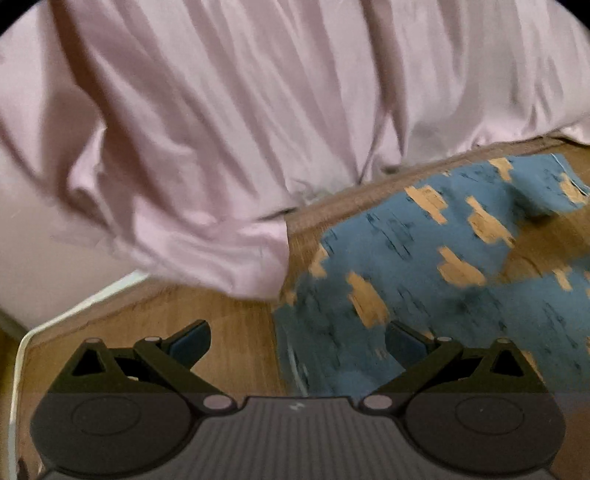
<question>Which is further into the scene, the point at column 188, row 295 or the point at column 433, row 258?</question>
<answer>The point at column 188, row 295.</answer>
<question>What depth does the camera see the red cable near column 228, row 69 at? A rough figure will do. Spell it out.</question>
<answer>No red cable in view.</answer>
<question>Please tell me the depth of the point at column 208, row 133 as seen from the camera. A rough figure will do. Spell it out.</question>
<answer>Three hundred sixteen millimetres.</answer>
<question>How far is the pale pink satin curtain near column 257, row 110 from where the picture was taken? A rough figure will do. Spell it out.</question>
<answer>Three hundred fourteen millimetres.</answer>
